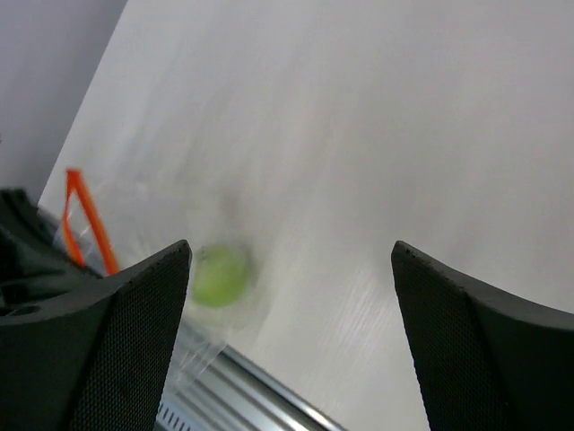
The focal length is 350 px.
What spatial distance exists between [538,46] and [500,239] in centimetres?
23.2

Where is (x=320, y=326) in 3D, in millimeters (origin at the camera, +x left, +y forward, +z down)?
(-42, 450, 155)

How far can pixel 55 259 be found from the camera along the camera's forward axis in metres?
0.315

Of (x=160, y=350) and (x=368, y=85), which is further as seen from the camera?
(x=368, y=85)

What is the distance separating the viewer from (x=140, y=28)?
645mm

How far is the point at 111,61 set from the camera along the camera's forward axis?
657mm

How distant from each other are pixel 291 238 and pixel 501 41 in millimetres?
359

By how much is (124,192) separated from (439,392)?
604 mm

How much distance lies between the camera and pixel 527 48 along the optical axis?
16.14 inches

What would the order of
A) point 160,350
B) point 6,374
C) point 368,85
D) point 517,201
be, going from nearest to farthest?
point 6,374, point 160,350, point 517,201, point 368,85

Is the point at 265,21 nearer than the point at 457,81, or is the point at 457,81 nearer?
the point at 457,81

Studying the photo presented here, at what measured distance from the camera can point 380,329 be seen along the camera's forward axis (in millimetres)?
422

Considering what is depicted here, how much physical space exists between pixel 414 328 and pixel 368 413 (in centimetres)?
36.8

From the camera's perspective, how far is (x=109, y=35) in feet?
2.257

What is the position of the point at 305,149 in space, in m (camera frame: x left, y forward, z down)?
(-0.024, 0.492, -0.081)

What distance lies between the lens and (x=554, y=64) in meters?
0.397

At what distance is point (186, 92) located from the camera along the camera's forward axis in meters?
0.575
